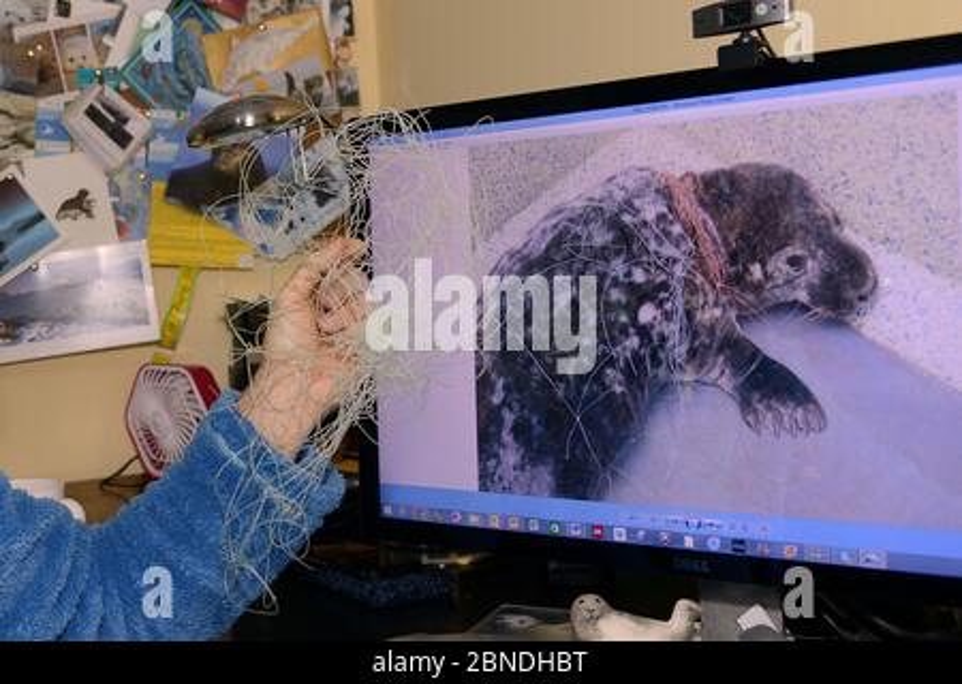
**I need the actual distance from the tangled fishing net at column 334, row 353 to the white ornament on desk at column 629, row 625, not the on-screen one. Give it in feet. Format: JSON**
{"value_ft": 1.1}

**what depth is the tape measure at
Give it in feet. Format: JSON**
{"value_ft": 6.0}

**What is the true 3D distance from the monitor stand at column 736, row 610 to the point at column 832, row 458, in feet? Format: JSON**
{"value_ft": 0.5}

**What's the camera's distance to the pinned photograph at column 268, row 52, in feet? Format: JSON**
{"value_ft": 5.9}

